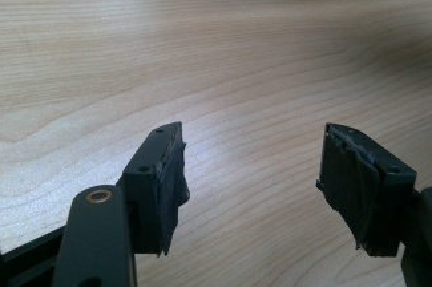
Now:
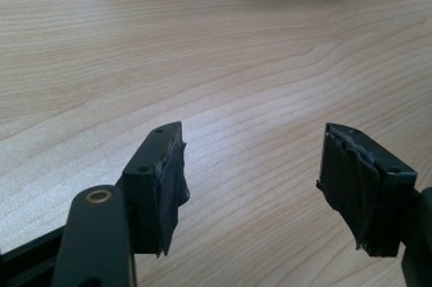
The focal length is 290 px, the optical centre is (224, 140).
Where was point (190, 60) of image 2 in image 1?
[230, 53]
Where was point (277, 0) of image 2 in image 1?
[313, 0]
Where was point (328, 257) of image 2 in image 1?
hidden
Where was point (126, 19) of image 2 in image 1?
[172, 12]
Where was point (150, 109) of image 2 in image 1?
[192, 97]
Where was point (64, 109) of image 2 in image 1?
[114, 92]
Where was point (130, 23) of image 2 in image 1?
[175, 16]
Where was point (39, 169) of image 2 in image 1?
[91, 145]
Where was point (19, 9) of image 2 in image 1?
out of view
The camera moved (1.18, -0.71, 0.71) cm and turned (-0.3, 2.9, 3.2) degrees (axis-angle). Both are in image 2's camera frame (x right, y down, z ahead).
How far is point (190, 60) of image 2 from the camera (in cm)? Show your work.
Match in image 1: (230, 53)
Lens distortion: small
With the camera's turn undone = (230, 53) rotated by (0.3, -2.9, -3.2) degrees = (210, 51)
Parallax in x = 210 − 190 = 20 px
Pixels from centre = 210 − 224 = -14 px
Depth = (focal length × move right − pixels from centre × move ahead) / parallax = (290 × 1.18 − (-14) × 0.71) / 20 = (342.2 − (-9.94)) / 20 = 352.14 / 20 = 17.6 cm
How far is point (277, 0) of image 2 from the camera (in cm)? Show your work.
Match in image 1: (313, 0)
Lens distortion: small
With the camera's turn undone = (313, 0) rotated by (0.3, -2.9, -3.2) degrees = (290, -4)
Parallax in x = 290 − 277 = 13 px
Pixels from centre = 290 − 224 = 66 px
Depth = (focal length × move right − pixels from centre × move ahead) / parallax = (290 × 1.18 − 66 × 0.71) / 13 = (342.2 − 46.86) / 13 = 295.34 / 13 = 22.7 cm
